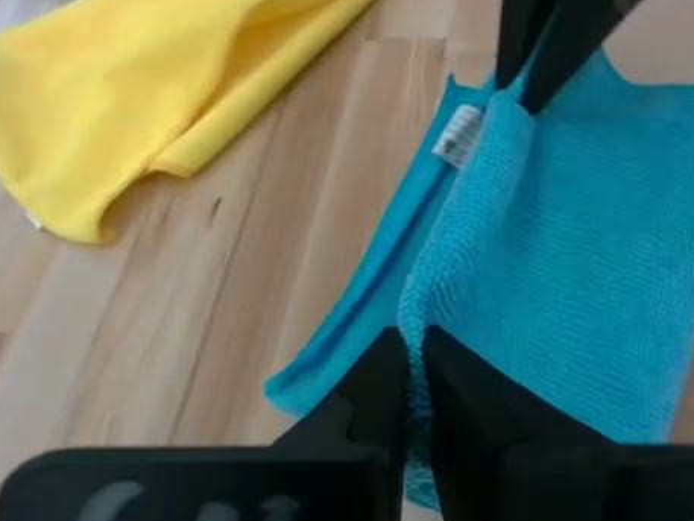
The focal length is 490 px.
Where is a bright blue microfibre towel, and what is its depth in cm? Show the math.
Location: (548, 249)
Endpoints: (400, 187), (690, 362)
Size in pixels = sqrt((690 - 400)**2 + (362 - 187)**2) = 339 px
Physical size ~ 11.6 cm
Distance from the camera = focal length * physical size / size in pixels = 490 * 11.6 / 339 = 16.8 cm
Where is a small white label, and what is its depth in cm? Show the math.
Location: (460, 134)
Endpoints: (446, 162), (474, 106)
Size in pixels = sqrt((474 - 446)**2 + (162 - 106)**2) = 63 px
Physical size ~ 2.4 cm
Distance from the camera = focal length * physical size / size in pixels = 490 * 2.4 / 63 = 18.7 cm
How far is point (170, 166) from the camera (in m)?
0.233
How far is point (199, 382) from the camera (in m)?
0.192
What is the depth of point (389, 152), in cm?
21.9
